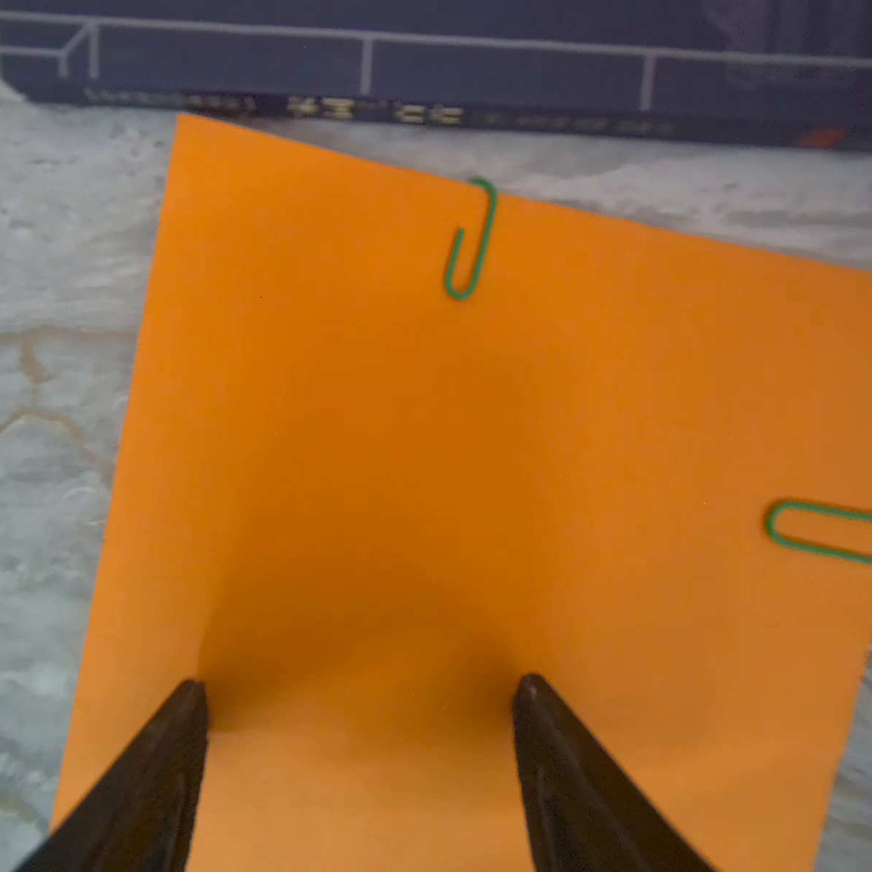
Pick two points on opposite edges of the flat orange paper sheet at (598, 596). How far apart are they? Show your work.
Physical size ≈ 14.4 cm
Edges: (112, 495), (867, 653)
Size in the image = sqrt((867 - 112)^2 + (653 - 495)^2) = 771 px
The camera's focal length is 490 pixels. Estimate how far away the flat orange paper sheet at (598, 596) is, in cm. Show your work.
Distance from the camera = focal length * physical size / size in the image = 490 * 14.4 / 771 = 9.2 cm
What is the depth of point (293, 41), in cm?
8.6
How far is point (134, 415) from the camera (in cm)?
9.2
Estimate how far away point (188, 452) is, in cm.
9.2
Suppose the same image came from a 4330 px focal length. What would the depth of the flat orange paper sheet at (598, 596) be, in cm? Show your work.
Distance from the camera = focal length * physical size / size in the image = 4330 * 14.4 / 771 = 80.9 cm
